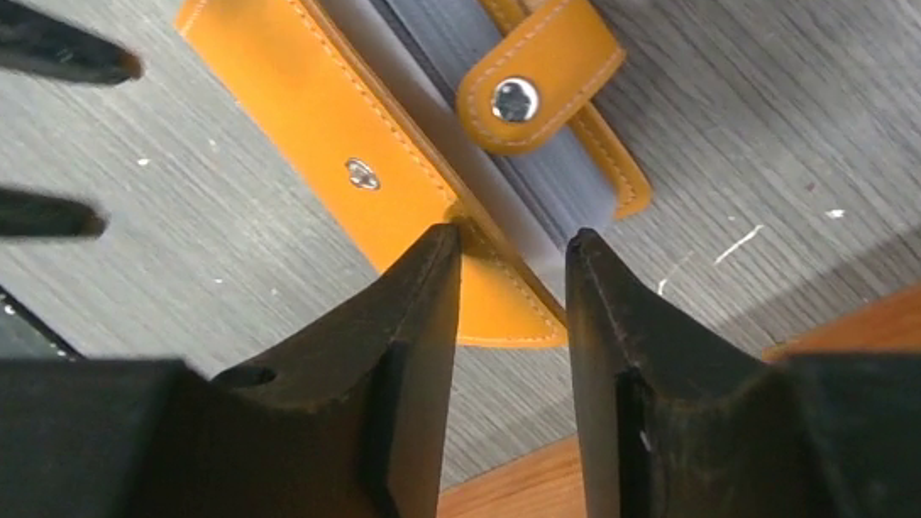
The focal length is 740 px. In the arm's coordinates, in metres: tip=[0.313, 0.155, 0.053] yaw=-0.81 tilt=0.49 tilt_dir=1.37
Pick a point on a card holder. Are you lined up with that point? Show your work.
Card holder: at (359, 117)
Spot straight below the gripper: (508, 241)
Gap right in the image ≈ -0.030 m
Gap up in the image ≈ 0.025 m
Image right, in the arm's axes = (cos(yaw), sin(yaw)) = (cos(-0.81), sin(-0.81)) = (0.689, -0.724)
Image up, in the arm's axes = (-sin(yaw), cos(yaw)) = (0.724, 0.689)
Move = gap right × image right + gap up × image up = -0.030 × (0.689, -0.724) + 0.025 × (0.724, 0.689) = (-0.003, 0.039) m
Target = tip + move = (0.313, 0.155) + (-0.003, 0.039) = (0.310, 0.194) m
Distance to move = √((-0.003)² + 0.039²) = 0.039 m
Lined up (within 0.02 m)? 0.039 ≥ 0.02, so no
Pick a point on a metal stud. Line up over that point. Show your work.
Metal stud: at (513, 100)
Spot straight below the gripper: (508, 241)
Gap right in the image ≈ -0.003 m
Gap up in the image ≈ 0.026 m
Image right, in the arm's axes = (cos(yaw), sin(yaw)) = (cos(-0.81), sin(-0.81)) = (0.689, -0.724)
Image up, in the arm's axes = (-sin(yaw), cos(yaw)) = (0.724, 0.689)
Move = gap right × image right + gap up × image up = -0.003 × (0.689, -0.724) + 0.026 × (0.724, 0.689) = (0.017, 0.020) m
Target = tip + move = (0.313, 0.155) + (0.017, 0.020) = (0.330, 0.175) m
Distance to move = √(0.017² + 0.020²) = 0.026 m
Lined up already (within 0.02 m)? 0.026 ≥ 0.02, so no
